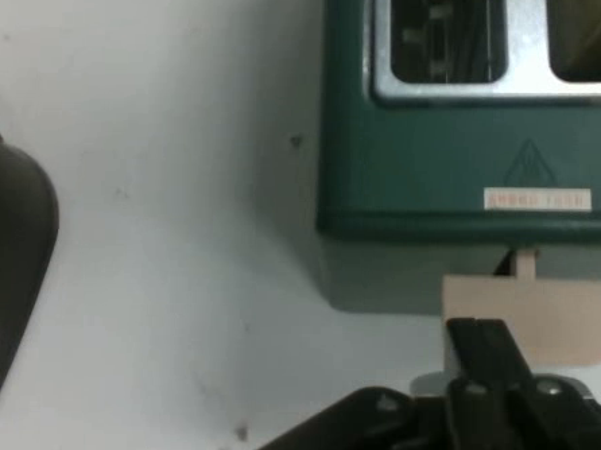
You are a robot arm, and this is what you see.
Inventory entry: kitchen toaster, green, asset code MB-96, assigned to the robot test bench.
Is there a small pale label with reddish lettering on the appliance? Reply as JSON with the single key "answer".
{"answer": "yes"}
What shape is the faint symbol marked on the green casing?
A triangle
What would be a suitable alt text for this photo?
A green toaster on a pale surface is seen from above, with a black gripper near its beige lever.
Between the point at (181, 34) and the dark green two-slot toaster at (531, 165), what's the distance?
roughly 24.9 centimetres
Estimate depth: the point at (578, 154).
roughly 22.8 centimetres
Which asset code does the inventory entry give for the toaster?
The asset code given for the toaster is MB-96.
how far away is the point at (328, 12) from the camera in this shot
roughly 24.8 centimetres
